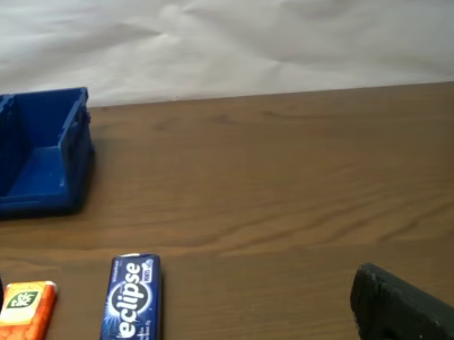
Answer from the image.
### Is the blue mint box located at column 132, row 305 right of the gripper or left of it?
left

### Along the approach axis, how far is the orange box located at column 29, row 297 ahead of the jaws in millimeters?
115 mm

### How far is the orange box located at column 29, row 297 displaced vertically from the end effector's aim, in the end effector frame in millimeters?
down 154 mm

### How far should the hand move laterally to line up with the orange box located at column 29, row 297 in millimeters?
left 115 mm

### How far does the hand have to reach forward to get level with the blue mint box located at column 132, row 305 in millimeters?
101 mm

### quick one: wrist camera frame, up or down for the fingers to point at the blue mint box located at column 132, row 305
down

